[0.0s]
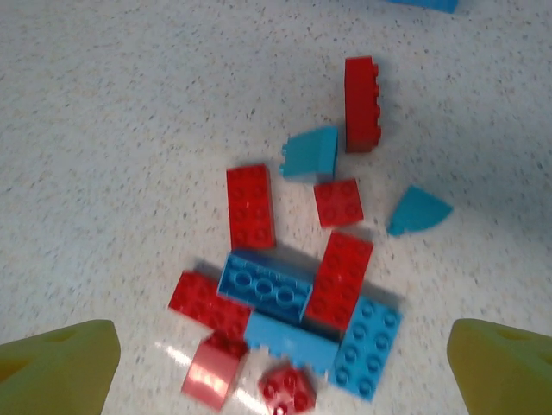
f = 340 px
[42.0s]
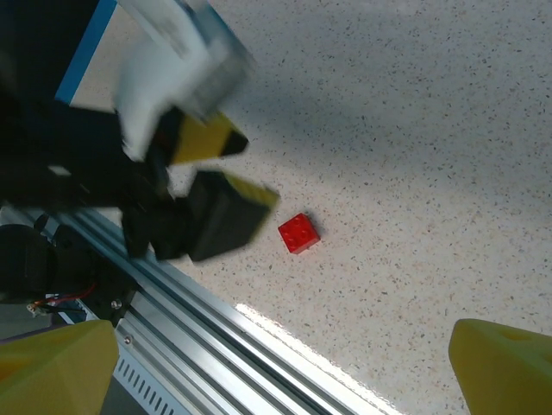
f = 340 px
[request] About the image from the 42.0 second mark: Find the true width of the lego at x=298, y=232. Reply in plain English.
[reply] Measured across, the lego at x=298, y=232 comes to 3.7 cm.
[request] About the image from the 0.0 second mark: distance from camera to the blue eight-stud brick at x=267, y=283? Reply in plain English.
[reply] The camera sees the blue eight-stud brick at x=267, y=283 at a depth of 24.5 cm.
